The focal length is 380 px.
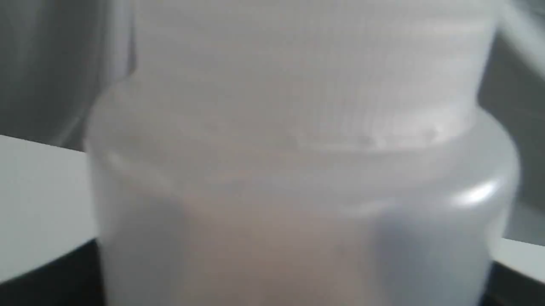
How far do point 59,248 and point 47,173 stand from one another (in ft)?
0.432

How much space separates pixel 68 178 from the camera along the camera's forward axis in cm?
50.4

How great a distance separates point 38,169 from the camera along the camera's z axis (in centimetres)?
50.8

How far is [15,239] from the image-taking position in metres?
0.417

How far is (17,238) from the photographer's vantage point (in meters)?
0.419

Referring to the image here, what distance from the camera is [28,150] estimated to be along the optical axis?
534 mm

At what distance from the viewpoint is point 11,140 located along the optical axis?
1.781 feet

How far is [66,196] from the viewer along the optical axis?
0.478m

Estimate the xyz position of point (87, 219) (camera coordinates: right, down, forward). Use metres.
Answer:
(-0.221, 0.090, 0.456)

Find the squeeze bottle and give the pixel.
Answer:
[297,178]

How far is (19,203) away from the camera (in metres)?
0.458

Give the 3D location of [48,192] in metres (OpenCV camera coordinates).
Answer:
(-0.281, 0.061, 0.478)
